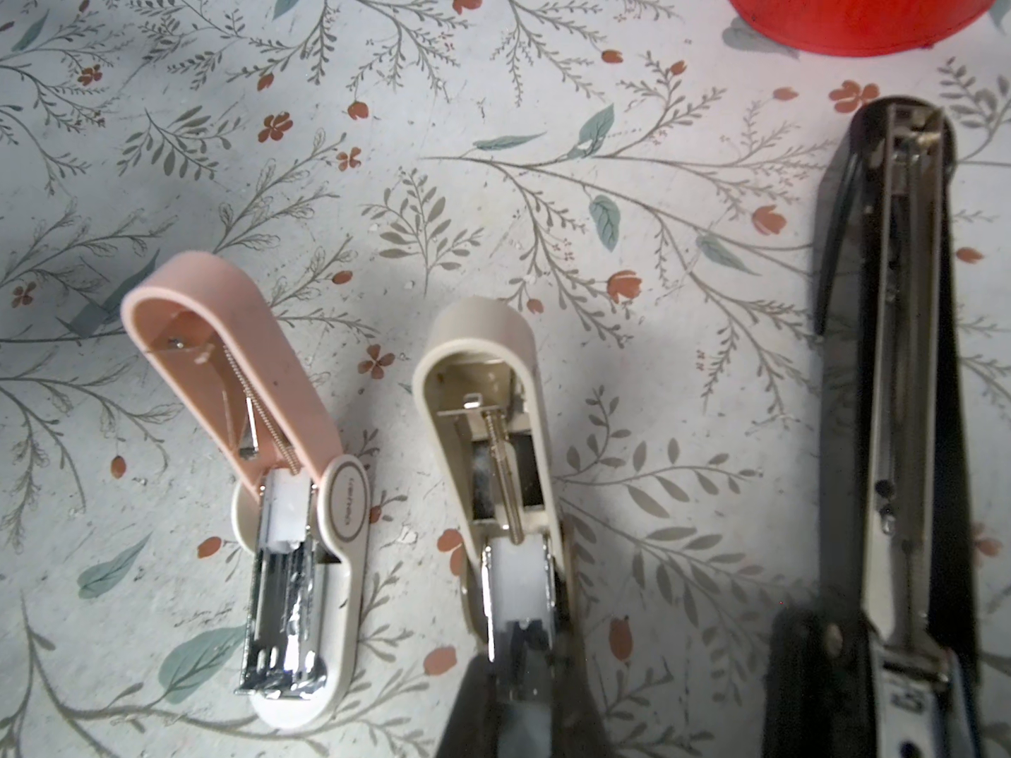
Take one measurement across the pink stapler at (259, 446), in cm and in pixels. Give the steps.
Physical size ≈ 10.7 cm
Edges: (200, 253), (338, 701)
Apparent size = sqrt((338 - 200)^2 + (701 - 253)^2) = 469 px
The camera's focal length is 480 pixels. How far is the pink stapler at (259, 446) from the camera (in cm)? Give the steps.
Distance from the camera = focal length * physical size / apparent size = 480 * 10.7 / 469 = 11.0 cm
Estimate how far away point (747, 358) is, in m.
0.15
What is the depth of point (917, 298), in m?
0.12
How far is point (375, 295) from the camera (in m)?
0.17
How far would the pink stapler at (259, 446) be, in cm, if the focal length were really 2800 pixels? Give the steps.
Distance from the camera = focal length * physical size / apparent size = 2800 * 10.7 / 469 = 63.9 cm
